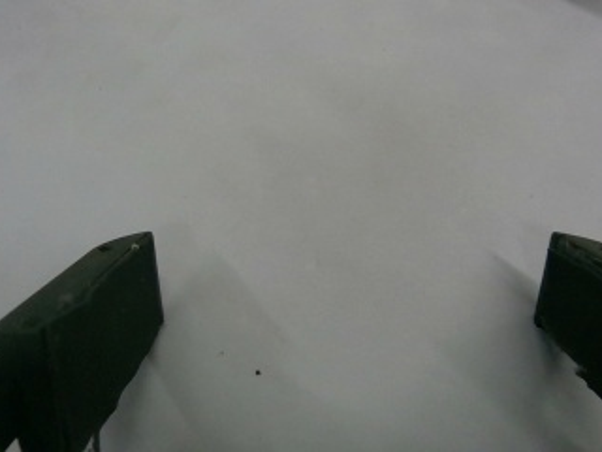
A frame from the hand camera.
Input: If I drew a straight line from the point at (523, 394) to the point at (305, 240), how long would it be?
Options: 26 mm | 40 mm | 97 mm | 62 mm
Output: 62 mm
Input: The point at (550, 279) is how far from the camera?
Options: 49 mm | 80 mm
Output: 80 mm
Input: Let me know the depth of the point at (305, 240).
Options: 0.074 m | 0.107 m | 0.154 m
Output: 0.107 m
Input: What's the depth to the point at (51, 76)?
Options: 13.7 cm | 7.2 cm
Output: 13.7 cm
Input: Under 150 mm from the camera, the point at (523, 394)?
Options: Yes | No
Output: Yes
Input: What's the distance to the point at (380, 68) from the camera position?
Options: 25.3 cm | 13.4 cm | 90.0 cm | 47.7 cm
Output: 13.4 cm
